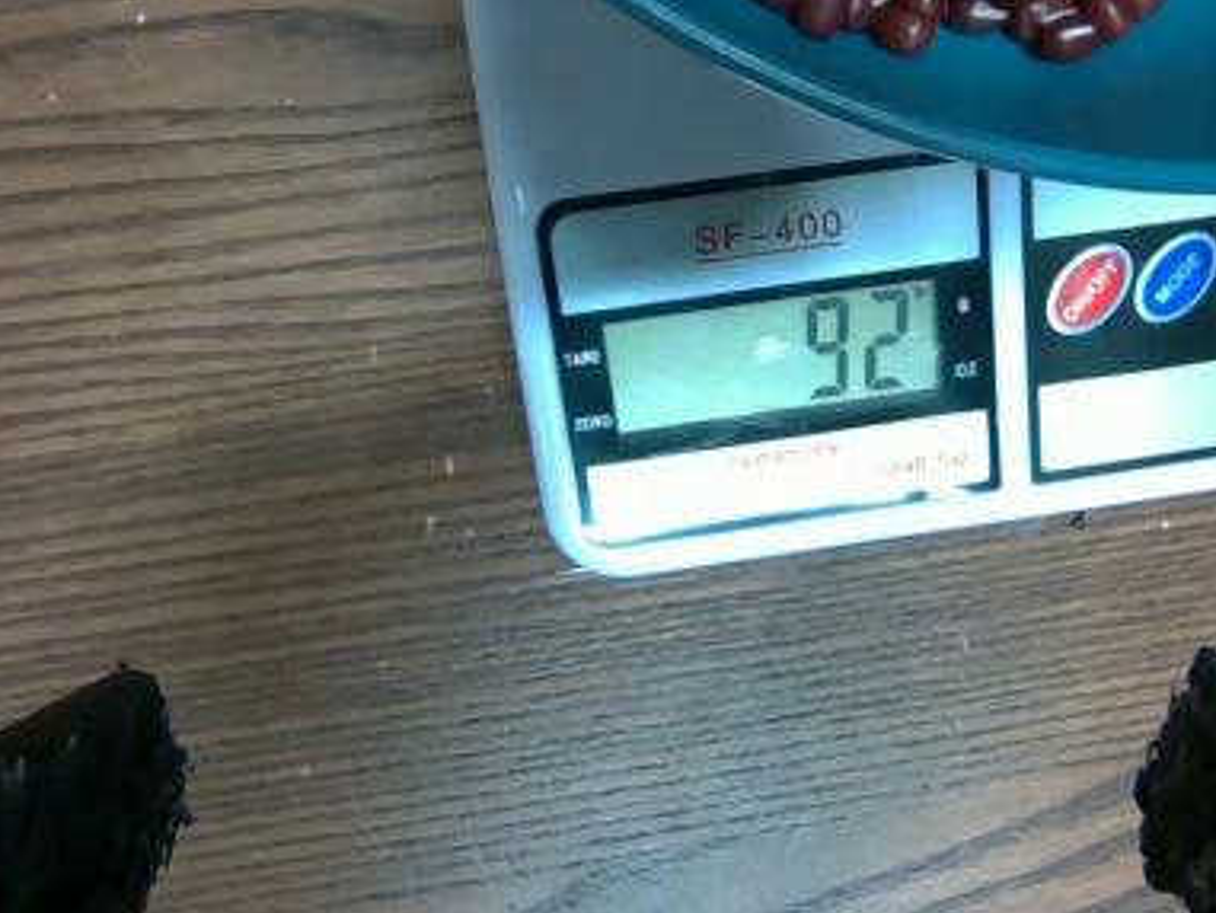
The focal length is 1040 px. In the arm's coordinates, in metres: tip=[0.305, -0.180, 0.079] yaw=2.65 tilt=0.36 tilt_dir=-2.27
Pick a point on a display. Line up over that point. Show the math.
Display: at (777, 352)
Where the gripper would land: (645, 533)
Error right in the picture ≈ 0.020 m
Error up in the picture ≈ 0.030 m
Picture right, in the arm's axes = (cos(yaw), sin(yaw)) = (cos(2.65), sin(2.65)) = (-0.882, 0.472)
Picture up, in the arm's axes = (-sin(yaw), cos(yaw)) = (-0.472, -0.882)
Move = error right * picture right + error up * picture up = 0.020 * (-0.882, 0.472) + 0.030 * (-0.472, -0.882) = (-0.032, -0.017) m
Goal = tip + move = (0.305, -0.180) + (-0.032, -0.017) = (0.273, -0.197) m
Length of the move = sqrt((-0.032)^2 + (-0.017)^2) = 0.036 m
Lined up already (within 0.02 m)? 0.036 >= 0.02, so no
